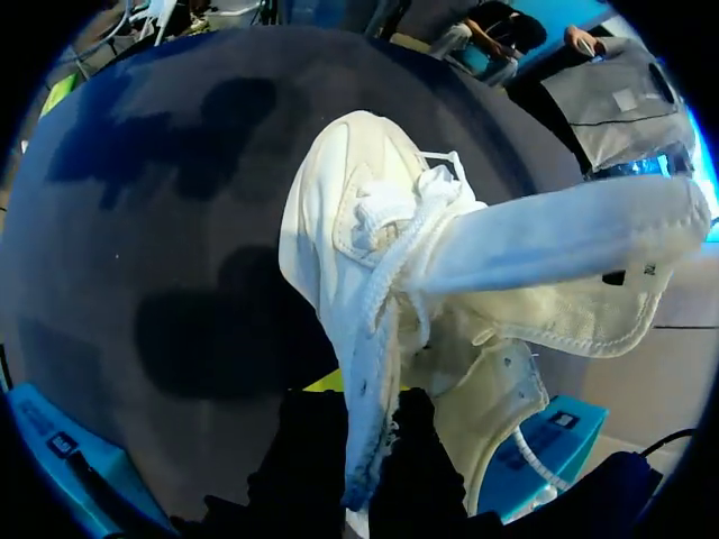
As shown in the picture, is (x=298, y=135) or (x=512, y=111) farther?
(x=512, y=111)

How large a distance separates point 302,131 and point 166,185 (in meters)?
0.152

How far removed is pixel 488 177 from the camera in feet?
0.907

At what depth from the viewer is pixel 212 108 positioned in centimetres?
18.1

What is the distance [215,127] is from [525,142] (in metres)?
0.514

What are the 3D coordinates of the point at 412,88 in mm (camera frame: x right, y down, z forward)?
(79, -267, 254)

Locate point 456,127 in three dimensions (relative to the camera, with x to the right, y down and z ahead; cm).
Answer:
(14.1, -21.0, 26.9)

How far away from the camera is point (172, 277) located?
0.555 ft

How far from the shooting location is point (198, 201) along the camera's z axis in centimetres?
17.9

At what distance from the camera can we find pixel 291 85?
0.207 meters

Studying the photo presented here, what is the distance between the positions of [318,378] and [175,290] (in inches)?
6.14

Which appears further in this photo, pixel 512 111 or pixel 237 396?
pixel 512 111

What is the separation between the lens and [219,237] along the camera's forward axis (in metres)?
0.184

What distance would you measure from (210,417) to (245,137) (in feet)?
0.925

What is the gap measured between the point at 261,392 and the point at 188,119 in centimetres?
30.2

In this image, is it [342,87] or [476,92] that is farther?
[476,92]

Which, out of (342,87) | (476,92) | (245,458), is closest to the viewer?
(245,458)

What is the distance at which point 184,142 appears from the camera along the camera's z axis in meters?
0.173

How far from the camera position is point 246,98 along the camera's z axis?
19.3cm

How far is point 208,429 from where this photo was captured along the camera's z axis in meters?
0.166

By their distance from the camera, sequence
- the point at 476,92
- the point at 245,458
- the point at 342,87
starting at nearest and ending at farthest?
the point at 245,458
the point at 342,87
the point at 476,92

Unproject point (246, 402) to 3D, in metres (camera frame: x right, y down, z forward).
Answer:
(-0.103, 0.119, 0.181)

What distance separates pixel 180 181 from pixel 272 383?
21.5cm
